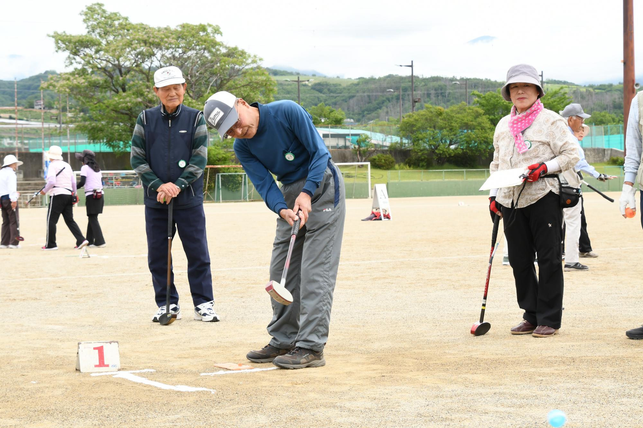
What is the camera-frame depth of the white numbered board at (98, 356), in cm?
468.4
